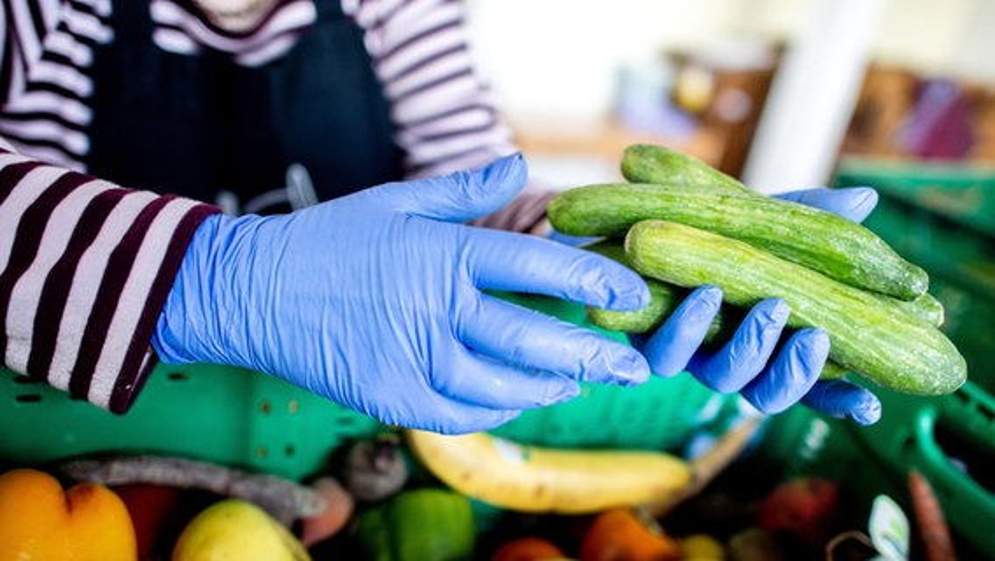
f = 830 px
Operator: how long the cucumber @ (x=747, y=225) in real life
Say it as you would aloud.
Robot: seventeen centimetres
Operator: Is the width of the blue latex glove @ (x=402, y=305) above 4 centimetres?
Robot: yes
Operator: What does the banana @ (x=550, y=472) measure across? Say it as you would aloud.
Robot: three centimetres
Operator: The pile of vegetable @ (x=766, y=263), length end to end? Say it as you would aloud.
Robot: nineteen centimetres
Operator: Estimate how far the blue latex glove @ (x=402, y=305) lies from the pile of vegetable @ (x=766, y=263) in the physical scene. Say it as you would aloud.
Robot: sixteen centimetres
